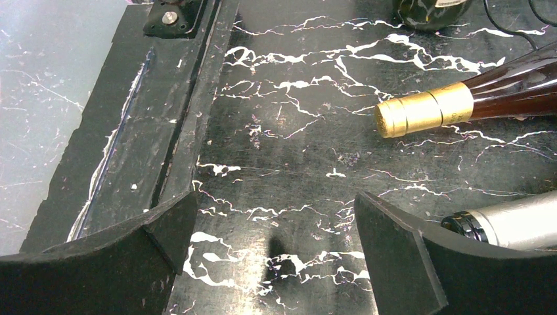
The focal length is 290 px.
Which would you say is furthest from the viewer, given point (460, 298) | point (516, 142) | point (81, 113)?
point (81, 113)

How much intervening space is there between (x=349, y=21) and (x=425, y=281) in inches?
11.77

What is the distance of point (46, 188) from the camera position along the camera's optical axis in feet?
0.954

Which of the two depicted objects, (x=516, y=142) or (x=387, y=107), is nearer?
(x=387, y=107)

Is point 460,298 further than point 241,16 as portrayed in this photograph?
No

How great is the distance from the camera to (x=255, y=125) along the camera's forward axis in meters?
0.281

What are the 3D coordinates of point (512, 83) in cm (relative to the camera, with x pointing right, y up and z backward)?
(16.5, 5.5, -19.8)

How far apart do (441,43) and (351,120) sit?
0.123m

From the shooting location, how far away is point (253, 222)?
24.5cm

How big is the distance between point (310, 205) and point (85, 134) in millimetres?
256

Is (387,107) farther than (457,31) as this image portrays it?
No

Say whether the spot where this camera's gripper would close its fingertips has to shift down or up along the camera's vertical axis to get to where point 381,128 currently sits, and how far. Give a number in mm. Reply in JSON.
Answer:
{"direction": "up", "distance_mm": 44}

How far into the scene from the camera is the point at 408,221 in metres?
0.097

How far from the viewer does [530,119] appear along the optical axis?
9.40 inches

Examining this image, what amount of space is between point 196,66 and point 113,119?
109 millimetres

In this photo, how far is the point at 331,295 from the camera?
0.214 meters

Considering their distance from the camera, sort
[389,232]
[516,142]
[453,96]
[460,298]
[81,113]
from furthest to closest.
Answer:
[81,113], [516,142], [453,96], [389,232], [460,298]

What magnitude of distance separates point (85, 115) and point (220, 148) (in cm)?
17.1

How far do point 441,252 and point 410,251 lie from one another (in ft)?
0.055

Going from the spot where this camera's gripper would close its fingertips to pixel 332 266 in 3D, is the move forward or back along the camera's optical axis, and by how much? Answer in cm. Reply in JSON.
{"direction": "forward", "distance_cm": 7.3}

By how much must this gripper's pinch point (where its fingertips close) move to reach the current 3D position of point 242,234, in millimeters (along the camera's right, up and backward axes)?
(-30, -44, -94)

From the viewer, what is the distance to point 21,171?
30.5cm

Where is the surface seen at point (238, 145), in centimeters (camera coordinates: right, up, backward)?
(-3.9, 1.5, -27.5)

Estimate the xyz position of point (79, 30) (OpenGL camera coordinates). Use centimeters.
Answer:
(-26.8, 17.5, -37.8)

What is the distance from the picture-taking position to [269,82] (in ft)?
0.975

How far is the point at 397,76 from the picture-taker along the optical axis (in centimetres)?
27.5

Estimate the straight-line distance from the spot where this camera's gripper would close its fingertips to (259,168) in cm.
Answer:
11.5
